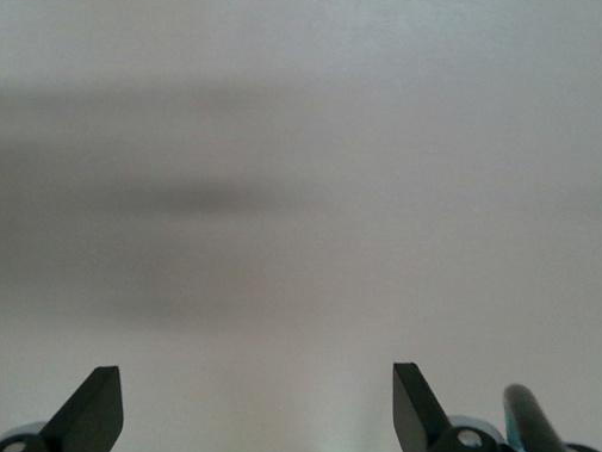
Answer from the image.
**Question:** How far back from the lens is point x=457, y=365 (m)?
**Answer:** Roughly 0.598 m.

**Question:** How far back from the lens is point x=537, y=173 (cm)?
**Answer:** Roughly 50.8 cm.

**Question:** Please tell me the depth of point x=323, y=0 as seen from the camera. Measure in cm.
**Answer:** Roughly 44.5 cm.

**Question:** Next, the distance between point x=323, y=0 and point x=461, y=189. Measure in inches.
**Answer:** Roughly 9.8 in.

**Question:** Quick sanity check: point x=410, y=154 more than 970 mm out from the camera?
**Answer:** No.

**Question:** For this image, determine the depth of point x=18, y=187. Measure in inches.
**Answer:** Roughly 20.3 in.

